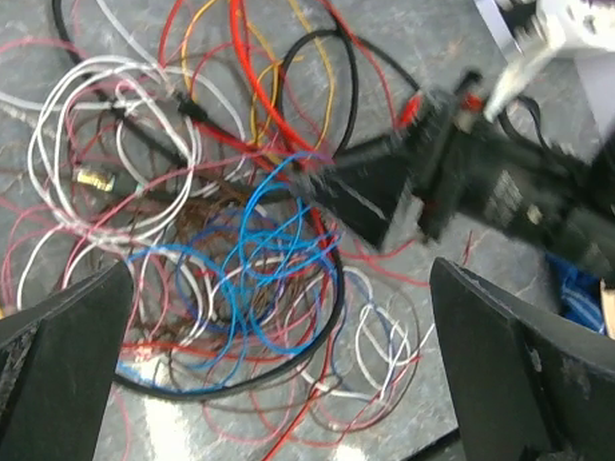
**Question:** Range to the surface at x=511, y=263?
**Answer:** Its depth is about 56.8 cm.

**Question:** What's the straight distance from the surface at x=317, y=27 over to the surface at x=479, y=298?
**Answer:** About 42.5 cm apart.

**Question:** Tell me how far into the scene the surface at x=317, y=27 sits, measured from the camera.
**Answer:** Somewhere near 48.5 cm.

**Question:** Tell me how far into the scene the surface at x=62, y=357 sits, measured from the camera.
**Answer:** Roughly 10.3 cm from the viewpoint.

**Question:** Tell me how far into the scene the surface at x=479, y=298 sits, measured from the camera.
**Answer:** Roughly 11.5 cm.

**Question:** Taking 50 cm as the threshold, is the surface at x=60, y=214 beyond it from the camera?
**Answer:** no

